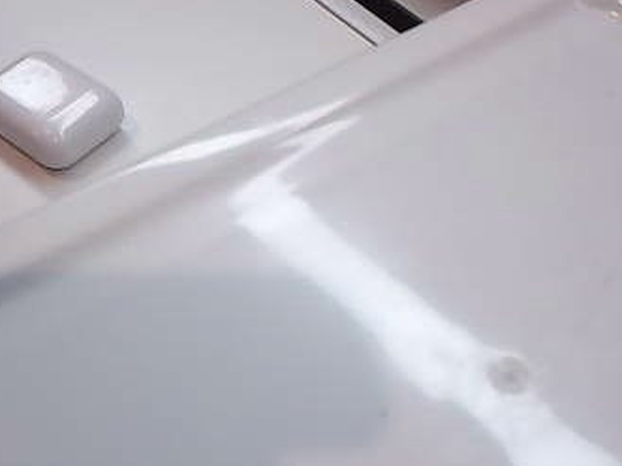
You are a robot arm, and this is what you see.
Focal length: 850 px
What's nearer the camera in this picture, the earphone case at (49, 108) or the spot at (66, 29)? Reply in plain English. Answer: Looking at the earphone case at (49, 108) and the spot at (66, 29), the camera sits closer to the earphone case at (49, 108).
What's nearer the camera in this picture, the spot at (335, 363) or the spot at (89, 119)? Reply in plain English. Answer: Looking at the spot at (335, 363) and the spot at (89, 119), the camera sits closer to the spot at (335, 363).
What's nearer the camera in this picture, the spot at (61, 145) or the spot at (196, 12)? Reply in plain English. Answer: Looking at the spot at (61, 145) and the spot at (196, 12), the camera sits closer to the spot at (61, 145).
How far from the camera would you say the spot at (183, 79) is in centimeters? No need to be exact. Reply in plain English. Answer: Measured from the camera, the spot at (183, 79) is 39 centimetres away.
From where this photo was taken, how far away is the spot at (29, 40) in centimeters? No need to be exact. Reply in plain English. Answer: Seen from the camera, the spot at (29, 40) lies at a depth of 40 centimetres.
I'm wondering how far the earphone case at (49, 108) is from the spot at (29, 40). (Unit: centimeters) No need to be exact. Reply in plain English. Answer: Taking depth into account, the spot at (29, 40) and the earphone case at (49, 108) are 7 centimetres apart.
